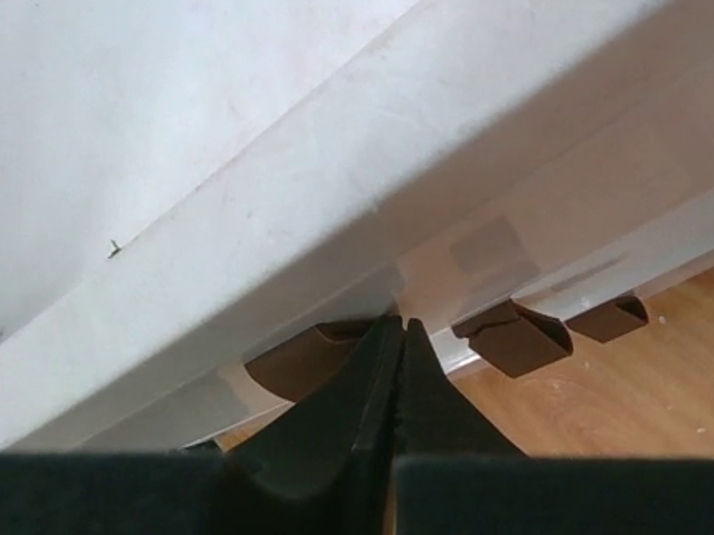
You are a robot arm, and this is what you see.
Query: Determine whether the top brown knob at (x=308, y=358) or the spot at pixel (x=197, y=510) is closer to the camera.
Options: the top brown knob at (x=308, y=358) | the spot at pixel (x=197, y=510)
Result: the spot at pixel (x=197, y=510)
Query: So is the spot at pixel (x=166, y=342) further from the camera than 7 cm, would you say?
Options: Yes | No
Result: Yes
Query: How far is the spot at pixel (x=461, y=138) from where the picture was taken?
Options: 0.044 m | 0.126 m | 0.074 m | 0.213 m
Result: 0.074 m
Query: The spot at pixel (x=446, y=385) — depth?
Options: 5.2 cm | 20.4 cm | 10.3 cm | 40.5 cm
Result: 10.3 cm
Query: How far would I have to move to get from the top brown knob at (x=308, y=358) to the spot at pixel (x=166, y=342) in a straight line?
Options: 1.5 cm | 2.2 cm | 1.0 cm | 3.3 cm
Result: 3.3 cm
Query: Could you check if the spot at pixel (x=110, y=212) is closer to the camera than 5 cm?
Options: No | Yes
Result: No
